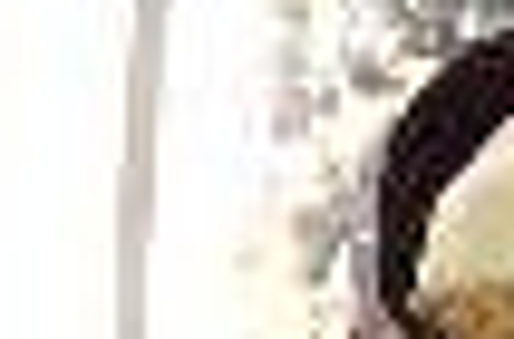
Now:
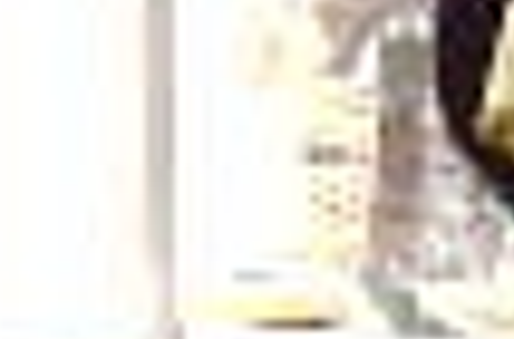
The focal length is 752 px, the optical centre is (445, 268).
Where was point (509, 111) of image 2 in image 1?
[440, 290]
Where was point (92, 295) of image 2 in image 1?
out of view
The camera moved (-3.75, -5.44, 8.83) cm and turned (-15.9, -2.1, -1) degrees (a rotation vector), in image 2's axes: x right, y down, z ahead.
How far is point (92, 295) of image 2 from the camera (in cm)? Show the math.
In image 1: out of view, so can't triangulate
Depth by eye: about 176.7 cm
